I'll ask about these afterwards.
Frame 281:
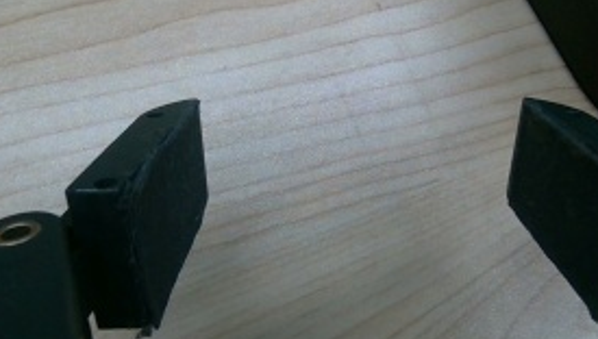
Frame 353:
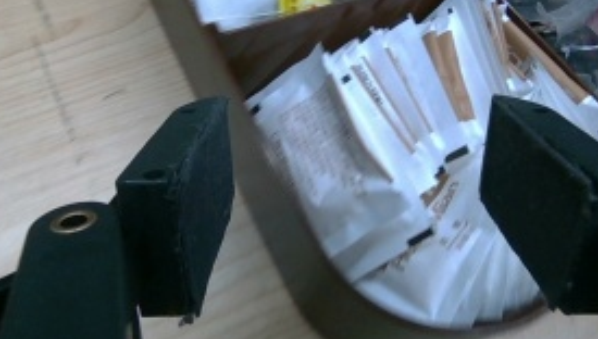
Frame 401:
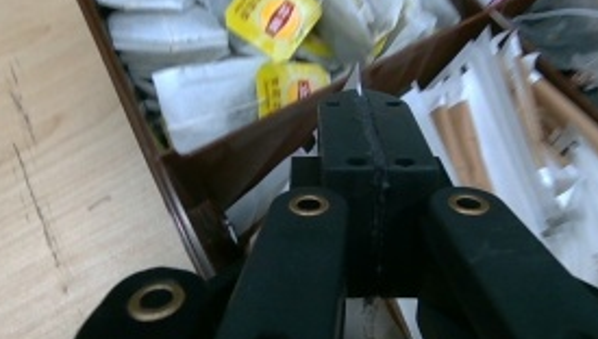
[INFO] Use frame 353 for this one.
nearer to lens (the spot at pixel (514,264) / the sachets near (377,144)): The spot at pixel (514,264)
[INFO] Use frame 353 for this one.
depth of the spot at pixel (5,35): 8.8 inches
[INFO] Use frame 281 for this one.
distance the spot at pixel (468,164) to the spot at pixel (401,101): 1.0 inches
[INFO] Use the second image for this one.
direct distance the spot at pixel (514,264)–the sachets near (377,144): 2.3 inches
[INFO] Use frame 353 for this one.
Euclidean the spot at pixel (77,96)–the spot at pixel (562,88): 7.9 inches
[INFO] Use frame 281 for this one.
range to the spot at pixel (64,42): 5.3 inches
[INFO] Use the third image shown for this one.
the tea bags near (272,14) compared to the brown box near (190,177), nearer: The brown box
